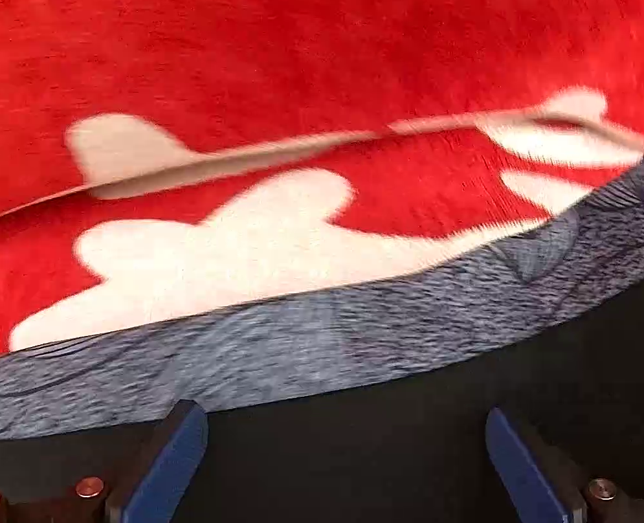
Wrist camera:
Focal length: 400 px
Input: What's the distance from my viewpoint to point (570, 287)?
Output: Approximately 13.5 cm.
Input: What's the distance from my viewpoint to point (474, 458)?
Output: Approximately 12.0 cm.
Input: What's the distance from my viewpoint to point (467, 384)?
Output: Approximately 13.0 cm.
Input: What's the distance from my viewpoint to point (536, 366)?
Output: Approximately 12.9 cm.
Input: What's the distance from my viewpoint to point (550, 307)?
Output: Approximately 13.4 cm.
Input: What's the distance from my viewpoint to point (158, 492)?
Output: Approximately 8.3 cm.
